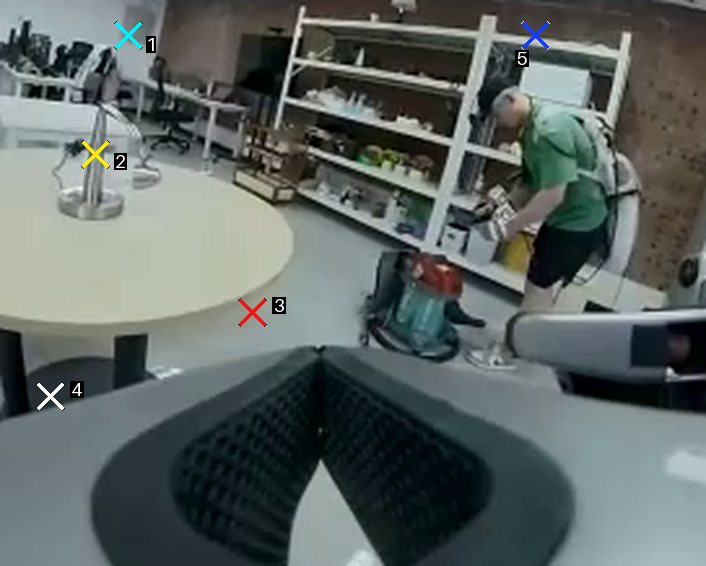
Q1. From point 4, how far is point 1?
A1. 21.0 feet

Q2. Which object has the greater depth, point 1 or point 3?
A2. point 1

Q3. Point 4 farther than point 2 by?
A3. 1.4 feet

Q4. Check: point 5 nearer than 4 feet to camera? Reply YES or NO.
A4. NO

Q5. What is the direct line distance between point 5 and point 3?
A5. 10.7 feet

